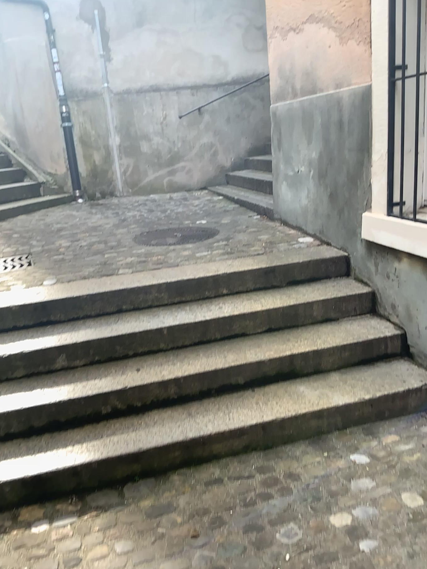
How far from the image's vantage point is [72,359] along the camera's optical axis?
8.75ft

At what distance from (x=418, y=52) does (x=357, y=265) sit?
1254 millimetres

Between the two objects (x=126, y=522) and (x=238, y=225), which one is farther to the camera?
(x=238, y=225)

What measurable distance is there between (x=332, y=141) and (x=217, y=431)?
2026mm

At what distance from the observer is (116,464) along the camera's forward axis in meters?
2.21

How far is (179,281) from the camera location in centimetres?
299

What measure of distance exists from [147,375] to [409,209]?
1678 mm

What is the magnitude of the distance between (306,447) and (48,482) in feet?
3.75

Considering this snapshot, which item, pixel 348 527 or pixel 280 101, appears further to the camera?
pixel 280 101

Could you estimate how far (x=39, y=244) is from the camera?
13.5 ft

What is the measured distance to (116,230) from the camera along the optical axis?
4345mm

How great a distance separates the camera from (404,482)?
2.04 meters

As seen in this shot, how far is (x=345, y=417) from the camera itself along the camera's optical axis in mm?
2439

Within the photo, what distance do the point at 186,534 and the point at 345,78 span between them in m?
2.59

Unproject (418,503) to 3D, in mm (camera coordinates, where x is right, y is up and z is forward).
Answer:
(784, -839, 1926)

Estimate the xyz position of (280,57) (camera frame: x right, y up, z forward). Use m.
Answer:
(0.52, 1.76, 3.84)

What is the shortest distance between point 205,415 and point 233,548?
681 millimetres

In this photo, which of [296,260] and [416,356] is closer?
[416,356]

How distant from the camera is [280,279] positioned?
313 cm

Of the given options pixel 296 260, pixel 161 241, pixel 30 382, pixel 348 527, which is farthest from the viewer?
pixel 161 241

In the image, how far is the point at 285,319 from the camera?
2.91 metres

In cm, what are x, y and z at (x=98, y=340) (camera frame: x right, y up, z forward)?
(-62, -30, 270)

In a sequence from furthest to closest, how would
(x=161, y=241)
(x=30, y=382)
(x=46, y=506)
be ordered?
1. (x=161, y=241)
2. (x=30, y=382)
3. (x=46, y=506)
